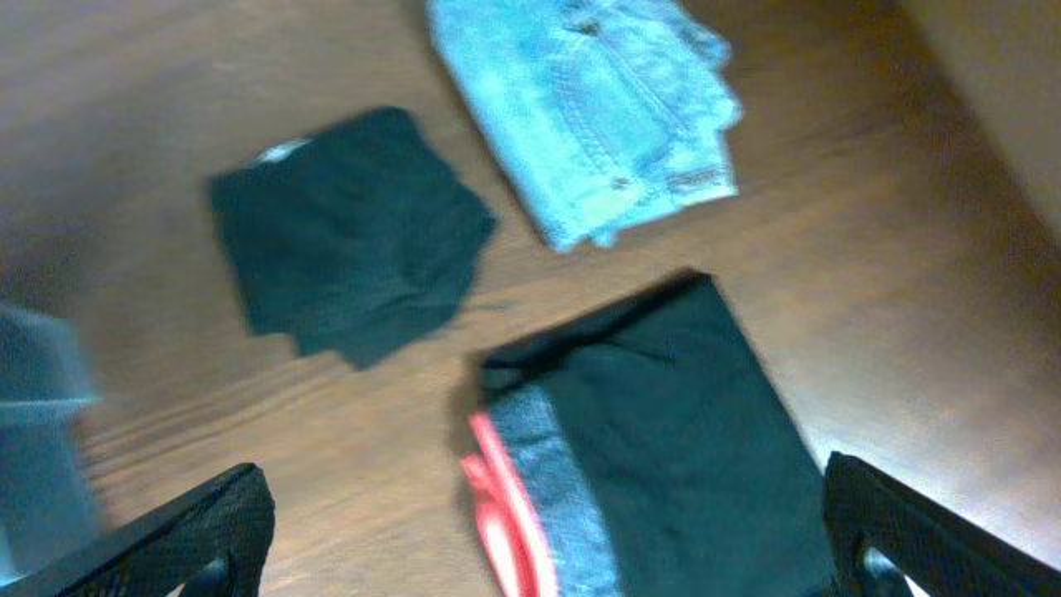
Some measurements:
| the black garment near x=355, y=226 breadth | 0.161 meters |
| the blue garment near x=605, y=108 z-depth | 0.354 meters |
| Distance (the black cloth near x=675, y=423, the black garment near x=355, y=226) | 0.237 meters |
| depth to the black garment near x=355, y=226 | 0.344 meters |
